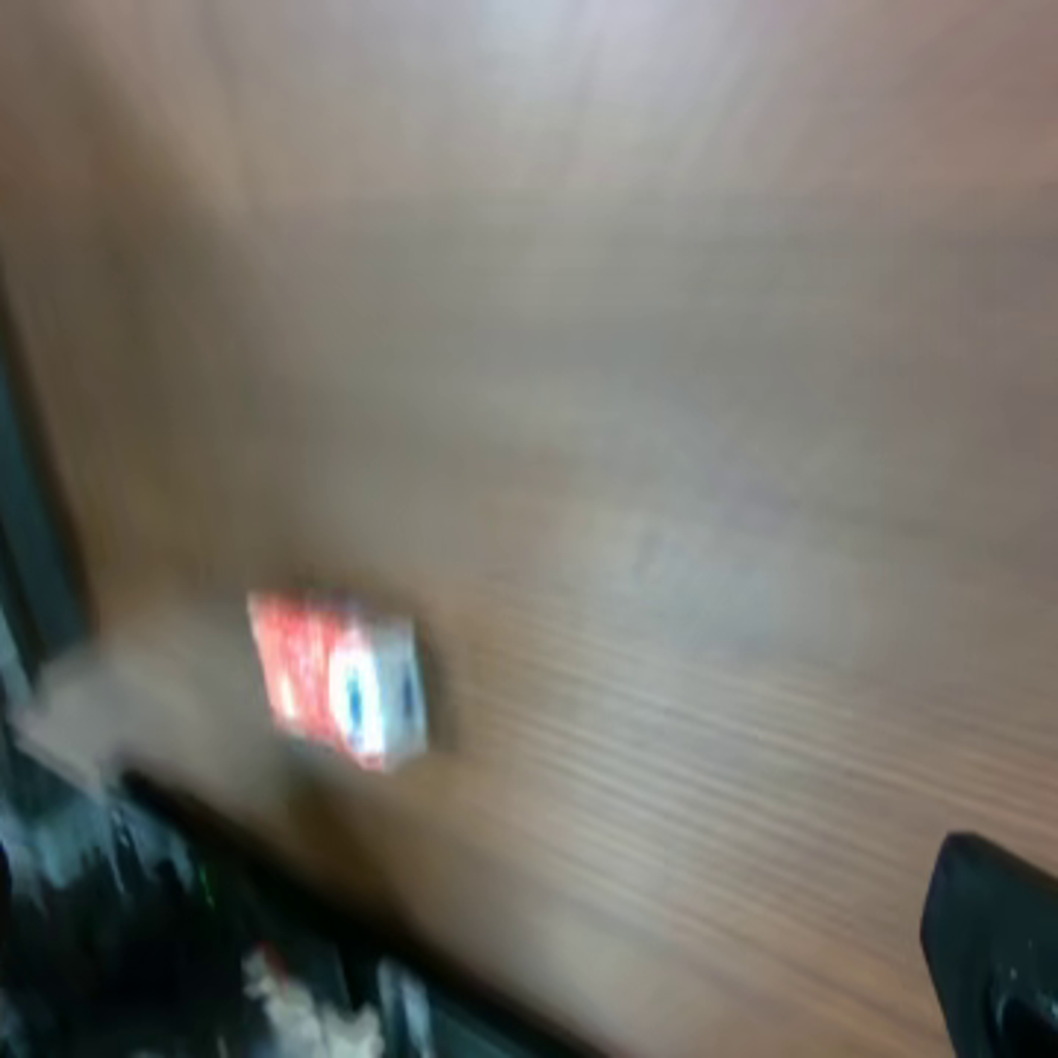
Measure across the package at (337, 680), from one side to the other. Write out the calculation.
Physical span ≈ 5.8 cm
Edges: (337, 603), (337, 747)
Span in pixels = 747 - 603 = 144 px
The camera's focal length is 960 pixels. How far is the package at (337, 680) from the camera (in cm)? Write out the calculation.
Distance = focal length × physical span / span in pixels = 960 × 5.8 / 144 = 38.7 cm
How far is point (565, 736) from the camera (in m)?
0.342
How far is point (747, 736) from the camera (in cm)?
28.8
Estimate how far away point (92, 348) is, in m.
0.447
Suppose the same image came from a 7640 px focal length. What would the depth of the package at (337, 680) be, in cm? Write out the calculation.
Distance = focal length × physical span / span in pixels = 7640 × 5.8 / 144 = 307.7 cm
